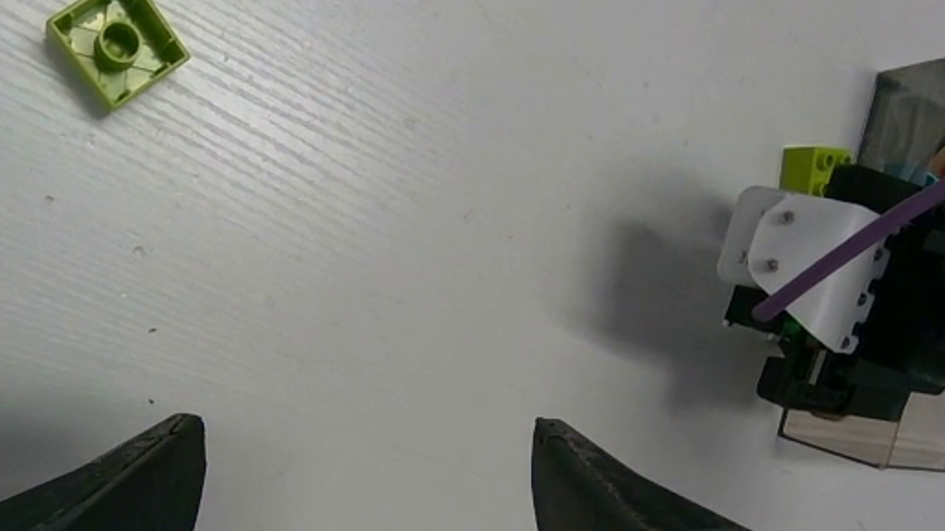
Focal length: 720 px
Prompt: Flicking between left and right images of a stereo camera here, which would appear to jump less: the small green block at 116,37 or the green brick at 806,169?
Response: the green brick

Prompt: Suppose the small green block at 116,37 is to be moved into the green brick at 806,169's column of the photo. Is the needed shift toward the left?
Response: no

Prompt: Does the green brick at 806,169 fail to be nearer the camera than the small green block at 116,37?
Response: yes

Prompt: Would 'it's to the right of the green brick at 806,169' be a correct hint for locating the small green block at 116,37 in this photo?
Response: no

